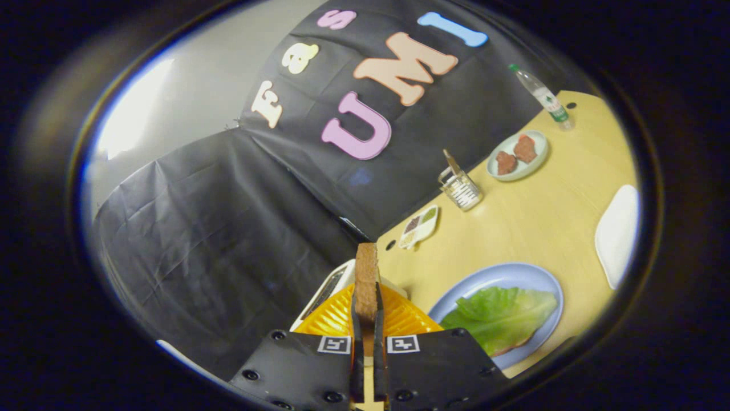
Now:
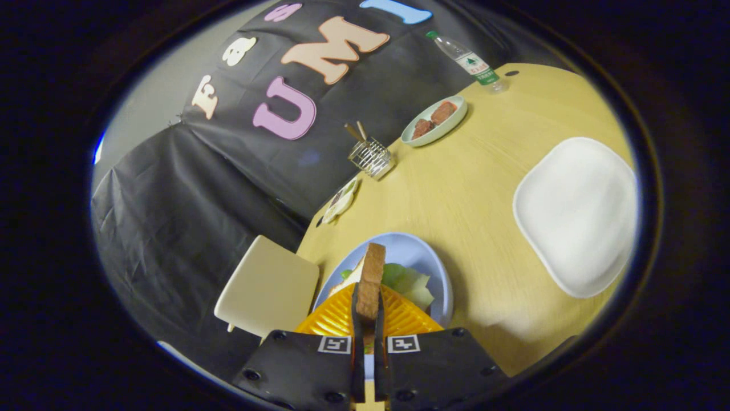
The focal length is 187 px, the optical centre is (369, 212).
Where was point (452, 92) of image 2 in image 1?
[521, 123]
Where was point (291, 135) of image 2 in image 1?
[362, 154]
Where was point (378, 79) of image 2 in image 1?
[454, 105]
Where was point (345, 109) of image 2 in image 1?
[420, 133]
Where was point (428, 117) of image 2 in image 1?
[509, 151]
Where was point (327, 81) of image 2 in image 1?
[404, 102]
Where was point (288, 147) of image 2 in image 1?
[358, 167]
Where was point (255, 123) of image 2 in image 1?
[324, 138]
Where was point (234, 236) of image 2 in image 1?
[296, 251]
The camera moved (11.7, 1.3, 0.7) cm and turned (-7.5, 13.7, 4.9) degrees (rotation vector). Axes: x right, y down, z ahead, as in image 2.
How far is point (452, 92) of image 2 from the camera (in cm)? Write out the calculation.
In image 1: (521, 123)
Lens distortion: too large to triangulate
Depth by eye ≈ 53.4 cm
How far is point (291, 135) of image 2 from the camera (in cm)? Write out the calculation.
In image 1: (362, 154)
Lens distortion: too large to triangulate
Depth by eye ≈ 75.6 cm
